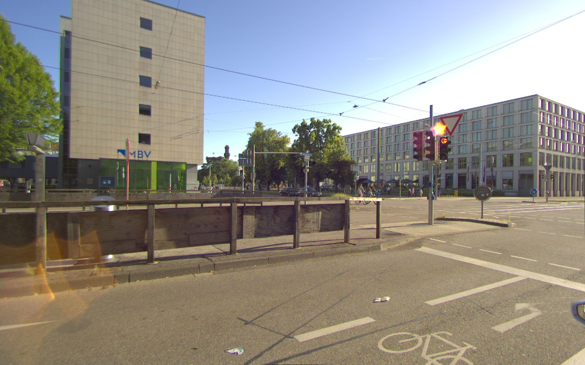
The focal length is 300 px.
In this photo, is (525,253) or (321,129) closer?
(525,253)

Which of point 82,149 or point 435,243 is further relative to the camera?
point 82,149

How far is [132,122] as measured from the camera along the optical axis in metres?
35.1

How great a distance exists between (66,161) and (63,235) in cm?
4870

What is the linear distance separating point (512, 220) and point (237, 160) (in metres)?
27.5

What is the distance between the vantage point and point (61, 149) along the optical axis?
42.8 meters

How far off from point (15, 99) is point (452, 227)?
97.5 ft

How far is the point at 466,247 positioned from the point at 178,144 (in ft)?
119

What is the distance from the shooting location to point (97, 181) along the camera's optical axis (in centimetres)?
2940

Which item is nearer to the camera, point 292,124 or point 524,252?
point 524,252

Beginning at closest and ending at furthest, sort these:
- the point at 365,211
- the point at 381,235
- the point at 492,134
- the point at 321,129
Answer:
1. the point at 381,235
2. the point at 365,211
3. the point at 321,129
4. the point at 492,134

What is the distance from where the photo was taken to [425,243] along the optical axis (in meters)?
7.71

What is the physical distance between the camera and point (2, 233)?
4136 millimetres

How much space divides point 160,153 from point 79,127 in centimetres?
839

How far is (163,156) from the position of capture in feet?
121

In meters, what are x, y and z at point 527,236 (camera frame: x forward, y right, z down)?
(9.00, 6.98, 1.49)

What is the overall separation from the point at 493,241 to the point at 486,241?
283mm

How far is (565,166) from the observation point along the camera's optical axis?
7876 cm

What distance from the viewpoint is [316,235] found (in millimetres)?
8091

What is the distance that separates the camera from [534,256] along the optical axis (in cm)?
658

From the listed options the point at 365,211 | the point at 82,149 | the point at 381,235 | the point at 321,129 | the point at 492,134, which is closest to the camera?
the point at 381,235

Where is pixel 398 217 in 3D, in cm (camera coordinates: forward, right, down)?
(1369, 476, 145)

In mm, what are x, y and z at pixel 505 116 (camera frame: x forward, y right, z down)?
(74980, 52792, -16446)
